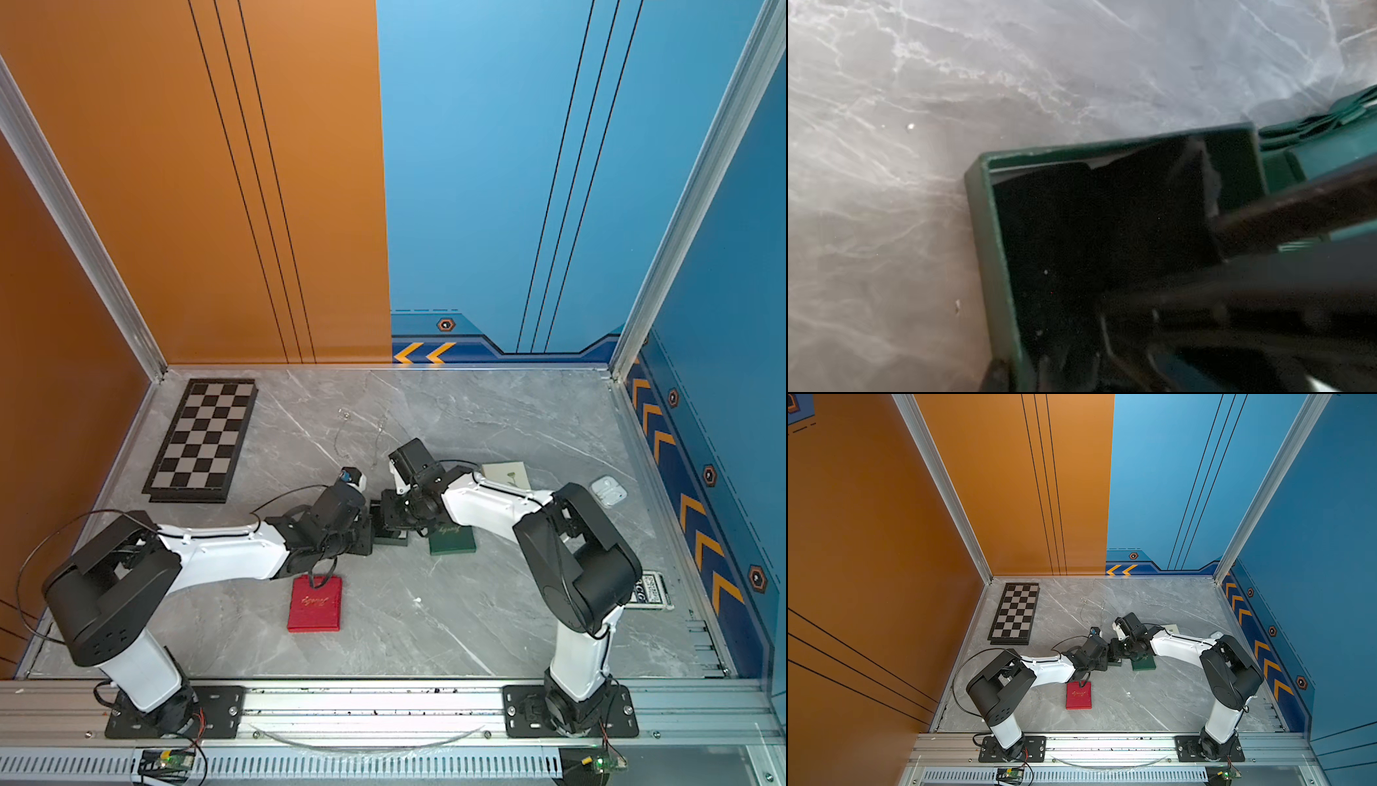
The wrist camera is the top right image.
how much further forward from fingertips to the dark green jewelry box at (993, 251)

1.9 centimeters in the pointing direction.

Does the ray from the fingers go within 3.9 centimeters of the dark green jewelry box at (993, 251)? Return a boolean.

true

